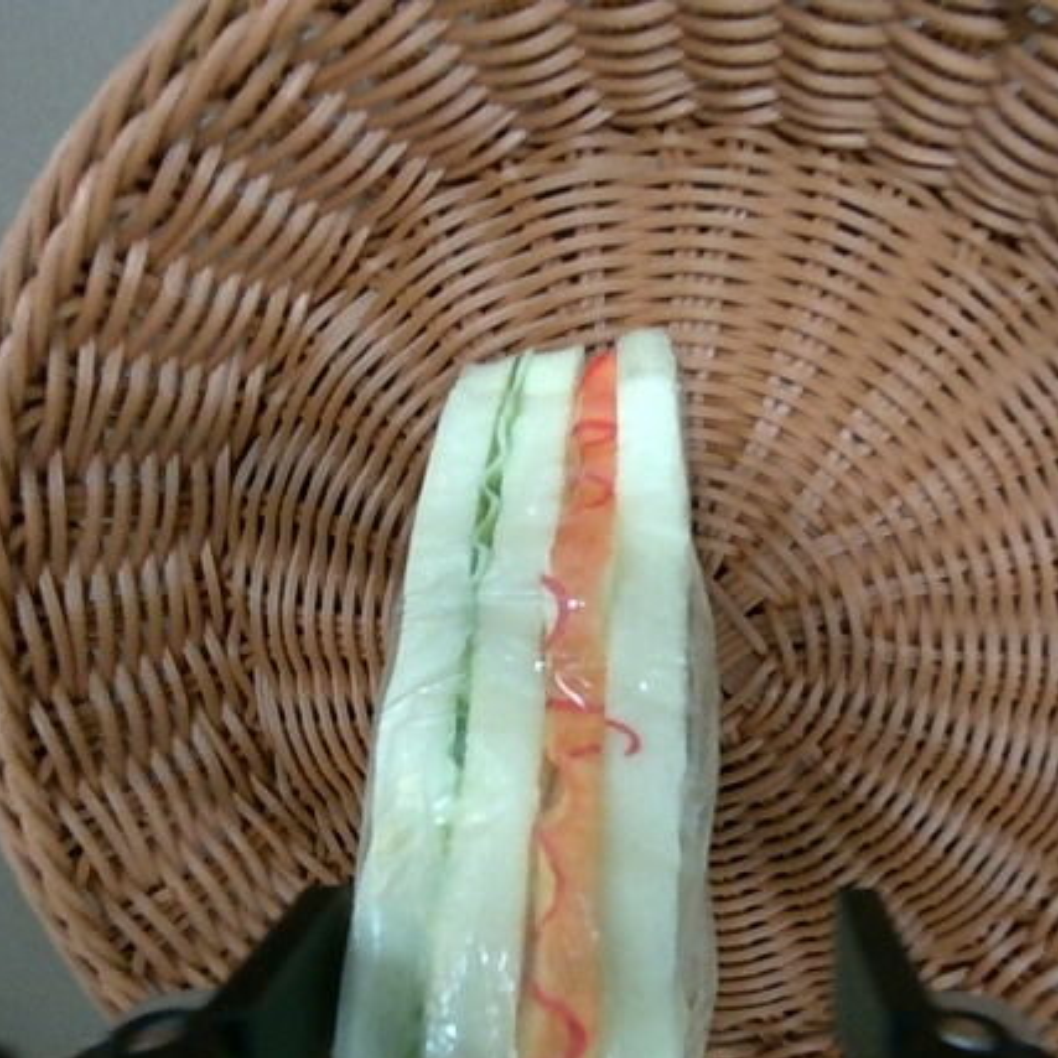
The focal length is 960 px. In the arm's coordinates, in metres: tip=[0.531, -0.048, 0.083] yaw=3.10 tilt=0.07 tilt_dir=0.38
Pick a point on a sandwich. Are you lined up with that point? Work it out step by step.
Sandwich: pixel (536, 796)
Going straight down, the gripper lands at: (599, 915)
Offset right in the image ≈ -0.007 m
Offset up in the image ≈ 0.028 m
Image right, in the arm's axes = (cos(yaw), sin(yaw)) = (cos(3.10), sin(3.10)) = (-0.999, 0.042)
Image up, in the arm's axes = (-sin(yaw), cos(yaw)) = (-0.042, -0.999)
Move = offset right * image right + offset up * image up = -0.007 * (-0.999, 0.042) + 0.028 * (-0.042, -0.999) = (0.006, -0.028) m
Goal = tip + move = (0.531, -0.048) + (0.006, -0.028) = (0.537, -0.076) m
Distance to move = sqrt(0.006^2 + (-0.028)^2) = 0.029 m
Lined up (within 0.02 m)? 0.029 >= 0.02, so no
